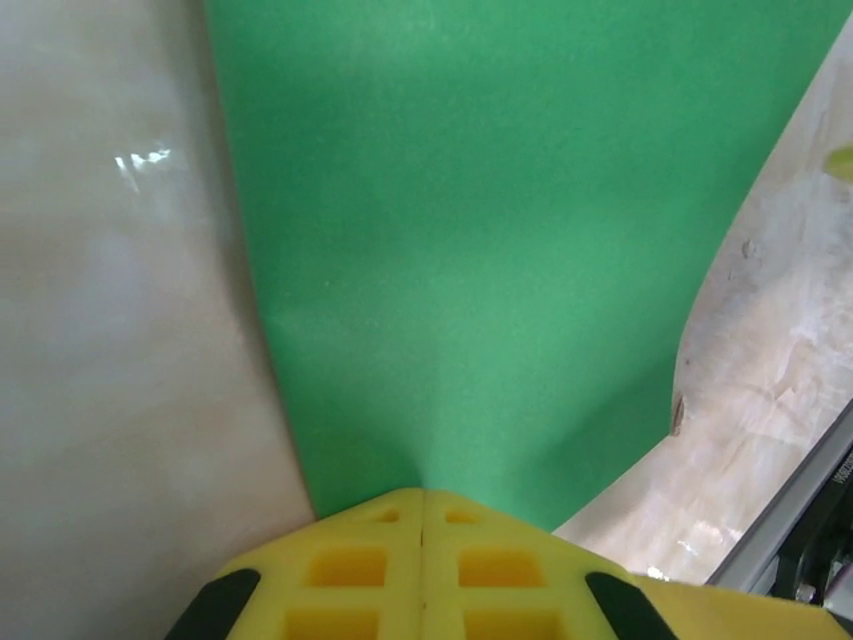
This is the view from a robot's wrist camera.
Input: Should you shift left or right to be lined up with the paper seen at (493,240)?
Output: right
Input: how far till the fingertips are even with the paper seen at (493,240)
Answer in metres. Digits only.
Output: 0.018
